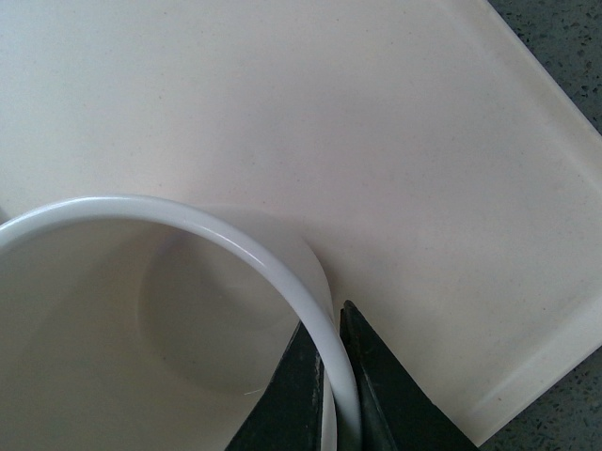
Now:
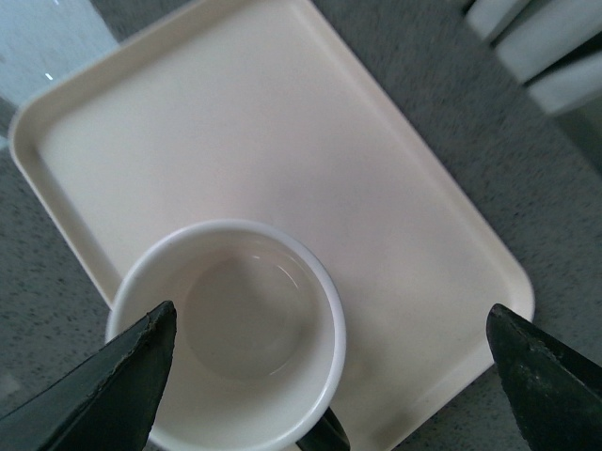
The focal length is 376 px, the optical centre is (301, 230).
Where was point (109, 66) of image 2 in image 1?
out of view
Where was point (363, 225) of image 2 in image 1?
[394, 153]
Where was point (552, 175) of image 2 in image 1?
out of view
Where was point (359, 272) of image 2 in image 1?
[392, 224]
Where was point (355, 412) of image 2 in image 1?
hidden
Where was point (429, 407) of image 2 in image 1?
[503, 407]
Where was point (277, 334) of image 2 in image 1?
[279, 326]
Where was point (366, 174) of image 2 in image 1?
[394, 69]
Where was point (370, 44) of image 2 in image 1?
out of view
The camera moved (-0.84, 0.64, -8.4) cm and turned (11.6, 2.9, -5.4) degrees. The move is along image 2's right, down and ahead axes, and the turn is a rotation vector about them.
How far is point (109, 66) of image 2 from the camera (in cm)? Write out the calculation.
Match in image 1: out of view, so can't triangulate
Depth by eye: about 24.5 cm
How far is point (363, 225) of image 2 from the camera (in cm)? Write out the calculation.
Match in image 1: (394, 153)
Lens distortion: small
Without the rotation = (394, 153) rotated by (-11.6, -2.9, 5.4) degrees = (376, 238)
Shift in x = 376 - 363 = 13 px
Pixels from centre = 376 - 301 = 75 px
Depth = (focal length * move right - pixels from centre * move ahead) / shift = (376 * (-0.84) - 75 * (-8.4)) / 13 = (-315.84 - (-630)) / 13 = 314.16 / 13 = 24.2 cm
